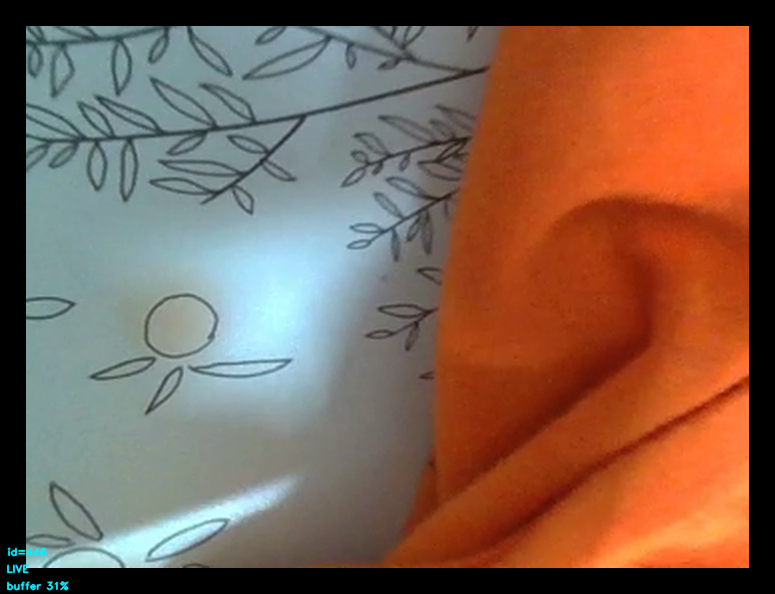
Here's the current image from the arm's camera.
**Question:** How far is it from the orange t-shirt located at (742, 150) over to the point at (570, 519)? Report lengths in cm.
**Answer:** 5.0cm

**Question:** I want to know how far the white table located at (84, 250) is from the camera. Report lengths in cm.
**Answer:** 9.0cm

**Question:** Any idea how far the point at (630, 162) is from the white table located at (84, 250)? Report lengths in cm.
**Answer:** 6.2cm

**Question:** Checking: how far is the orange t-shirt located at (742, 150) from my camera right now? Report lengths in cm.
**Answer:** 8.8cm

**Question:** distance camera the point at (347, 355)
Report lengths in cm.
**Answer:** 10.3cm

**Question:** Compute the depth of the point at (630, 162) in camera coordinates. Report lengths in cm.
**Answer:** 8.8cm

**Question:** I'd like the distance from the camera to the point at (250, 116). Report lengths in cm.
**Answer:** 8.9cm

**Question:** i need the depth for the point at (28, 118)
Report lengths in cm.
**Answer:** 8.4cm

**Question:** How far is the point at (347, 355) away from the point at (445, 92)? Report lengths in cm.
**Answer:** 3.6cm

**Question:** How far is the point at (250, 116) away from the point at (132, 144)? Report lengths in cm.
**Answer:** 1.3cm

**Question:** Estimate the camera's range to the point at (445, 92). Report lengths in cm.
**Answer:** 9.4cm

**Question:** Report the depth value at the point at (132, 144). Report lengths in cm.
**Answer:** 8.7cm

